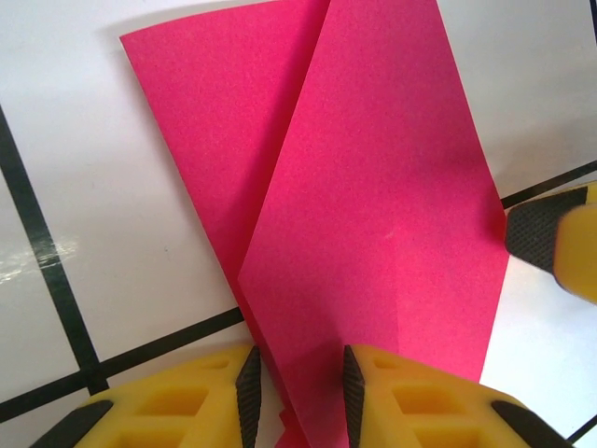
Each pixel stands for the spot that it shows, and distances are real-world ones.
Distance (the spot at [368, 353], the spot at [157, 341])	1.9 inches.
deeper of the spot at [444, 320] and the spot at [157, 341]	The spot at [444, 320].
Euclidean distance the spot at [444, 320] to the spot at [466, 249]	0.9 inches.
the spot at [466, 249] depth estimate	4.7 inches.
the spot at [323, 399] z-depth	3.8 inches.
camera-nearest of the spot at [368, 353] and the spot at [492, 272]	The spot at [368, 353].
